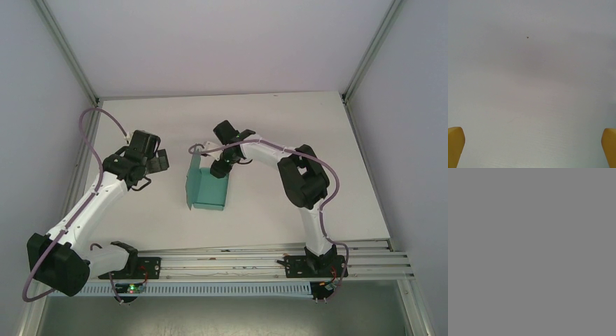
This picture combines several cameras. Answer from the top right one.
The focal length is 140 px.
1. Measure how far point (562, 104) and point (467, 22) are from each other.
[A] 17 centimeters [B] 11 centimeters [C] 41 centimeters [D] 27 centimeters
D
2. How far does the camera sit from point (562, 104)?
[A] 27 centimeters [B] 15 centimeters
A
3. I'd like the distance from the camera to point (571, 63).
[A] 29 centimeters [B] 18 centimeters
A
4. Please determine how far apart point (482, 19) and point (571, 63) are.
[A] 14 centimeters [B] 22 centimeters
B
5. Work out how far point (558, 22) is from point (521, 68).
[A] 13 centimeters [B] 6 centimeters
A
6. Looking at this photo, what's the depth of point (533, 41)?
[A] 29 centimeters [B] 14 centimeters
A
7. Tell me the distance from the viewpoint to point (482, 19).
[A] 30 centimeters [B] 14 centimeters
A
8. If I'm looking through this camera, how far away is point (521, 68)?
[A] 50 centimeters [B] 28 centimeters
B
